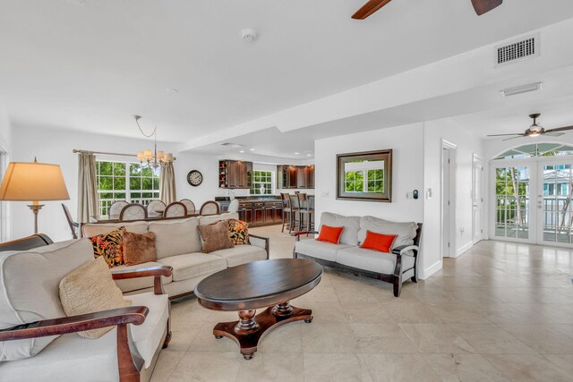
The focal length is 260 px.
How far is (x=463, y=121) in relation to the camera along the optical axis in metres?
4.83

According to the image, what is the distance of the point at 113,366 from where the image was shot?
1.45 metres

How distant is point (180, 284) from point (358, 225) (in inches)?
109

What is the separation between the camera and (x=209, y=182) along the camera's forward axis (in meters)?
8.29

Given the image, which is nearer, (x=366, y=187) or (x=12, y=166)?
(x=12, y=166)

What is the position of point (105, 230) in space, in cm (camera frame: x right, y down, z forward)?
(-209, 45, 304)

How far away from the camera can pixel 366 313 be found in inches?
113

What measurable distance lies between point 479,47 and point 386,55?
2.66ft

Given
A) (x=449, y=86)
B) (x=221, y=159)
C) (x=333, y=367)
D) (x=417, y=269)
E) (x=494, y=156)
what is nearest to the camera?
(x=333, y=367)

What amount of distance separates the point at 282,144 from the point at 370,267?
421 cm

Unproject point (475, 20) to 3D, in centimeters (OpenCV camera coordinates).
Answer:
(146, -132, 203)

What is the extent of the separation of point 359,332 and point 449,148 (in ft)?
12.5

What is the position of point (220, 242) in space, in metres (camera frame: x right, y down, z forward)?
(-0.92, 0.73, 3.69)

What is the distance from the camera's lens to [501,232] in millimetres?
6605

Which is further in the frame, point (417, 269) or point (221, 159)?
point (221, 159)

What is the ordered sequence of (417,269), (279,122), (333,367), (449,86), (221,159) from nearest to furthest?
1. (333,367)
2. (449,86)
3. (417,269)
4. (279,122)
5. (221,159)

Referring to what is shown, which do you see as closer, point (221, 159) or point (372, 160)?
point (372, 160)

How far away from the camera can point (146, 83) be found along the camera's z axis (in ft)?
10.7

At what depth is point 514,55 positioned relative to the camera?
7.40 feet

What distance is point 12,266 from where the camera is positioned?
1406 millimetres

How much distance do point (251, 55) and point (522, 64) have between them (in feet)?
7.86

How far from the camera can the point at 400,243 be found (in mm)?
3672

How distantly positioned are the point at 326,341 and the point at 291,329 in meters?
0.36
